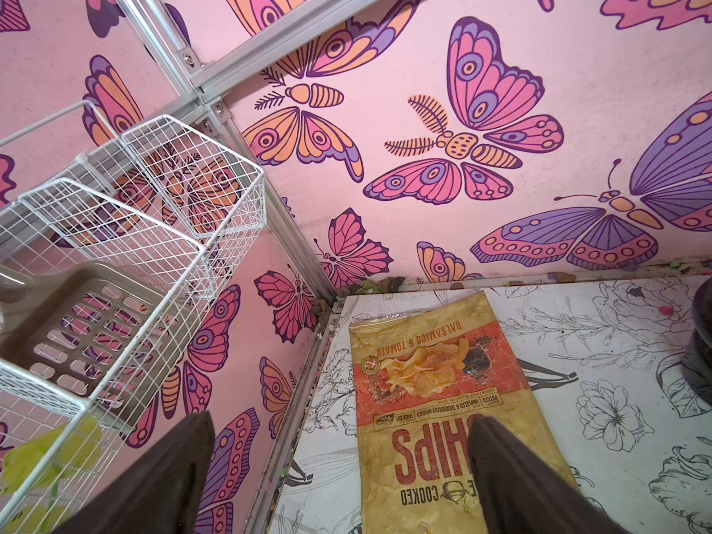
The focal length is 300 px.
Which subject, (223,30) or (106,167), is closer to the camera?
(106,167)

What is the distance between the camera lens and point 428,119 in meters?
0.38

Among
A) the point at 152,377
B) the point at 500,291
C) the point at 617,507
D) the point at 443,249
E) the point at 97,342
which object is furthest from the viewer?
the point at 443,249

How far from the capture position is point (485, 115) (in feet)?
1.17

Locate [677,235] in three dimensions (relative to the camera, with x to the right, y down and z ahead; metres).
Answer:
(0.386, -0.037, 0.380)

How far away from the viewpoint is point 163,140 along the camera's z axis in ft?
1.11

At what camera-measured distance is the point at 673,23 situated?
0.27 meters

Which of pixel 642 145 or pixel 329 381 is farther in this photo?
pixel 329 381

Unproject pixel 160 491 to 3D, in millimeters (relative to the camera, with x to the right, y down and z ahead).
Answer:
(-44, 48, 67)

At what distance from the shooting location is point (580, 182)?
0.38 meters

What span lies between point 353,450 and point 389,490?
75mm

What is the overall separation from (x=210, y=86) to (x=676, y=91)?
51.2 centimetres

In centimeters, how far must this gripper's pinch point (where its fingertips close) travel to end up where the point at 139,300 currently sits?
23.6

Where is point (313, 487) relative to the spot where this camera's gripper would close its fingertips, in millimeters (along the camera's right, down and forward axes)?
(-50, 211, 284)

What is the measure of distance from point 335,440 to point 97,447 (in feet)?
0.97

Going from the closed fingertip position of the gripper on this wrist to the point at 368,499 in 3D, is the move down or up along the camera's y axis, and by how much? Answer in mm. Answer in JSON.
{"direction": "down", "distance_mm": 188}

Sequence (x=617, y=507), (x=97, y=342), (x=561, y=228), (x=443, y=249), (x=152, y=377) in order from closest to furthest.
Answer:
(x=152, y=377) < (x=97, y=342) < (x=617, y=507) < (x=561, y=228) < (x=443, y=249)

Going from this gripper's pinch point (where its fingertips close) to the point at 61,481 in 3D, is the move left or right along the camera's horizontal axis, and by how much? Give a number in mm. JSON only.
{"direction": "left", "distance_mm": 148}

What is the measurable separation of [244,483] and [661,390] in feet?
1.67

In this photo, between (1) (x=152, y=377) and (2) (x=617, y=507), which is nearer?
(1) (x=152, y=377)

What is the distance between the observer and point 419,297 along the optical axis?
517mm

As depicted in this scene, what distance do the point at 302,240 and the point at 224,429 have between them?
1.023 ft

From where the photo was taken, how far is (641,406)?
0.31 meters

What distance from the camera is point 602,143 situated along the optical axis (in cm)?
34.2

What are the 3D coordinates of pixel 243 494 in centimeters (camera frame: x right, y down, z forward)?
(-16.1, 30.2, 42.3)

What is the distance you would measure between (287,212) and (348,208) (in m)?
0.12

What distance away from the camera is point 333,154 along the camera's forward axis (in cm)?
44.2
